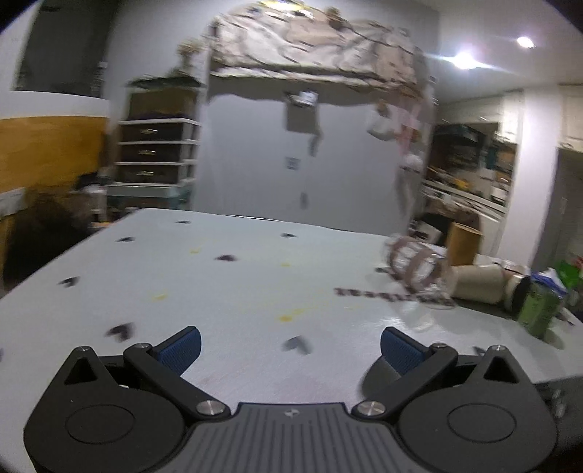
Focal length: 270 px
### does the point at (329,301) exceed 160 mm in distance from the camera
yes

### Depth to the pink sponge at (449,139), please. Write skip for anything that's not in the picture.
skip

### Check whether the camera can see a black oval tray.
no

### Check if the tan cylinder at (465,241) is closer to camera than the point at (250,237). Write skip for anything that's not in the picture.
yes

